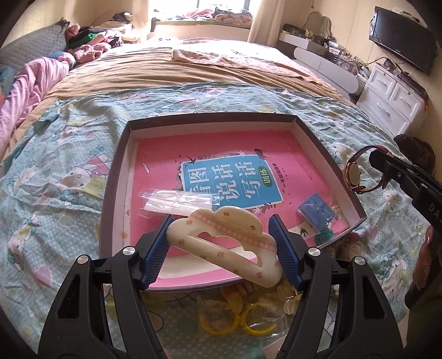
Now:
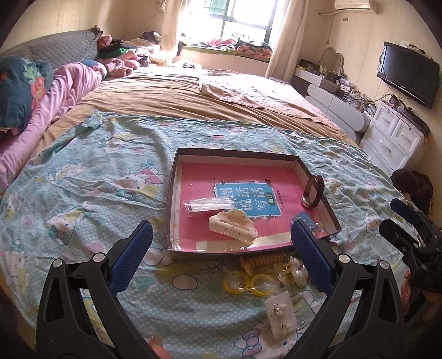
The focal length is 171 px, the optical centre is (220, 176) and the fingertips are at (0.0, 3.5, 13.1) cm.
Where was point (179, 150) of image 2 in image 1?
[130, 124]
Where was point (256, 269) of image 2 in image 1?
[249, 295]
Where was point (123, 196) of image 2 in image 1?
[66, 199]
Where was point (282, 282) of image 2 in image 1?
[290, 314]
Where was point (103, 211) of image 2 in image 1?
[47, 224]
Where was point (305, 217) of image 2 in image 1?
[318, 202]
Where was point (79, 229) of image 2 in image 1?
[27, 251]
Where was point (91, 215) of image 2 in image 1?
[36, 231]
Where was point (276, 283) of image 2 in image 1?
[281, 315]
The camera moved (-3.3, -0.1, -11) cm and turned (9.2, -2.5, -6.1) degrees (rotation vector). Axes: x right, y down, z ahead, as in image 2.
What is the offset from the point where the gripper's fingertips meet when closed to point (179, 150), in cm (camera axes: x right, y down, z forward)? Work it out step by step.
In image 1: (130, 124)
Lens distortion: too large to triangulate
Depth by eye ≈ 35.5 cm
Right of the camera ≈ -8.9 cm
Down from the camera ≈ -5.4 cm
From the fingertips = (right, down, depth) - fingertips = (-8.9, -5.4, 35.5) - (0.0, 3.5, 13.1) = (-8.9, -8.9, 22.4) cm
Between the fingers? no
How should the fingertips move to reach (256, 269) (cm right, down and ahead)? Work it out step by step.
In image 1: (249, 295)
Lens distortion: too large to triangulate
Depth by eye ≈ 22.0 cm
Right of the camera ≈ 5.2 cm
Down from the camera ≈ 13.6 cm
From the fingertips = (right, down, depth) - fingertips = (5.2, 13.6, 22.0) - (0.0, 3.5, 13.1) = (5.2, 10.1, 8.9) cm
Between the fingers? no
